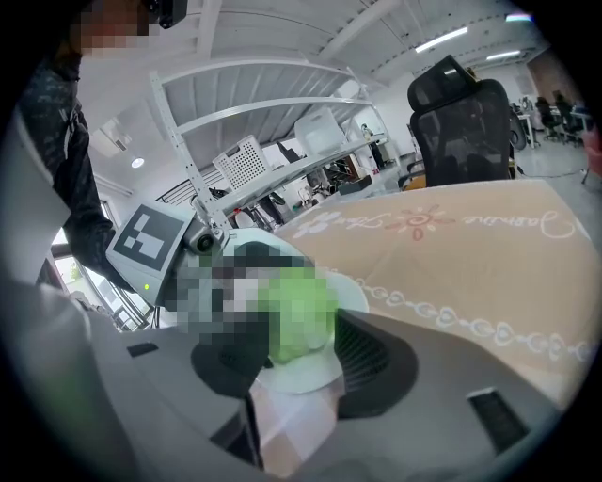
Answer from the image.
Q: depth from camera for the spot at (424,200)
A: 23.9cm
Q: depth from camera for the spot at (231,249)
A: 14.6cm
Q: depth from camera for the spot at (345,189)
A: 120.1cm
